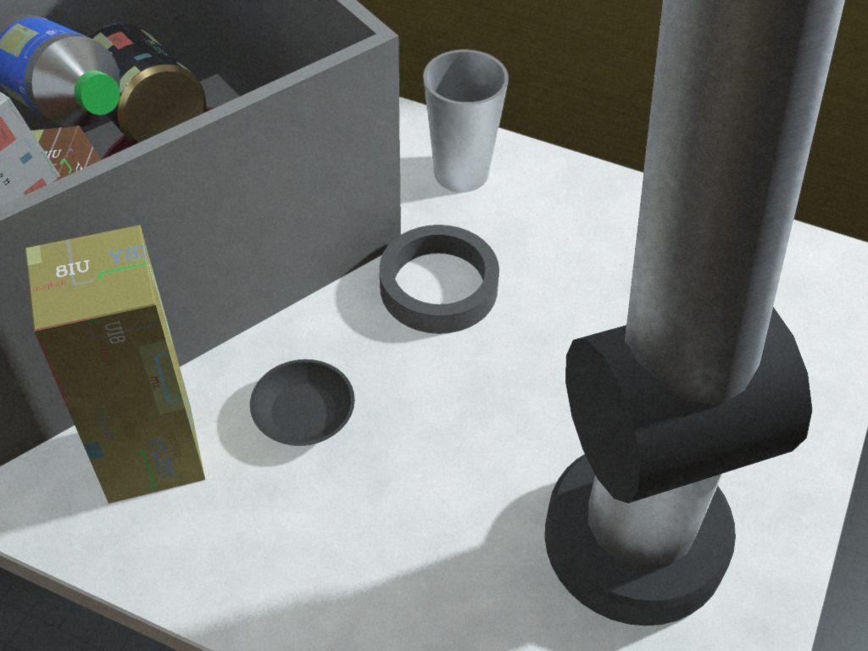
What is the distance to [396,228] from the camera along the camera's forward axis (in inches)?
37.44

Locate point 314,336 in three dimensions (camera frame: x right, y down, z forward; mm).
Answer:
(-97, 9, 908)

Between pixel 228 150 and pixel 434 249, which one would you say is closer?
pixel 228 150

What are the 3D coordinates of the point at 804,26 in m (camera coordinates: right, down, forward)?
(0.149, -0.121, 0.453)

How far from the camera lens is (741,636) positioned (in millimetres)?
755

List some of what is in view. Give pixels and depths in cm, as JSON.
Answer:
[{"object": "cup", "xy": [461, 122], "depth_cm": 93.5}, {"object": "box", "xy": [114, 360], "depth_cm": 69.1}]

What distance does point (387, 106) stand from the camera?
2.759 ft

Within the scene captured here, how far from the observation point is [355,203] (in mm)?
893

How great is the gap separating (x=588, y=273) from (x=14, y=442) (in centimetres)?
47.6

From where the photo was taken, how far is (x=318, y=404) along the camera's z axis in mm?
862

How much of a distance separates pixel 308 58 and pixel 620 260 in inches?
12.30

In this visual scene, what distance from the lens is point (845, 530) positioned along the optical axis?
181.9 centimetres

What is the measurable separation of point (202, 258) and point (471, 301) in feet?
0.71

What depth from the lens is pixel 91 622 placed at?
1.70 metres

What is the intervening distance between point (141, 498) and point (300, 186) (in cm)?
25.7

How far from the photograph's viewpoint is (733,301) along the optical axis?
1.814ft

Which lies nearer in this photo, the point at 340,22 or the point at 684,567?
the point at 684,567
